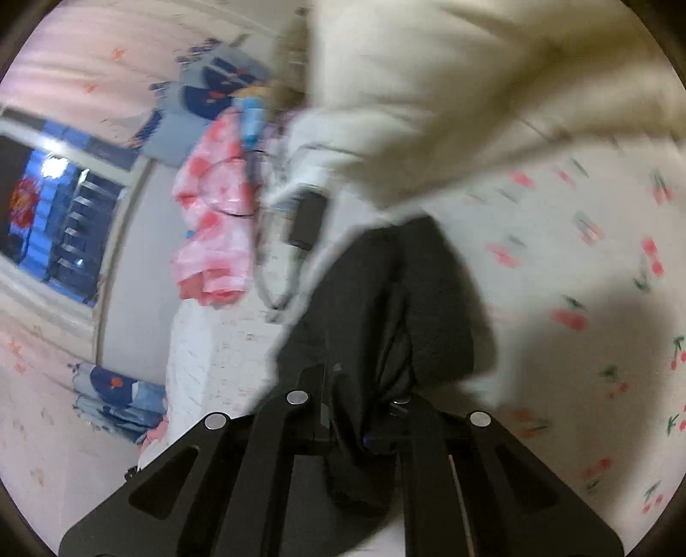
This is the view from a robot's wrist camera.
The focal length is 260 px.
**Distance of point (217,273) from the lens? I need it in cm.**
46 cm

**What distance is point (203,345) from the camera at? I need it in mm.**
573 mm

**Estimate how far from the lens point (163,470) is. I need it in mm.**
40 mm

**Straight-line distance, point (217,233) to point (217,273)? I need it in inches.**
3 in

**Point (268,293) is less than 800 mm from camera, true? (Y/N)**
Y

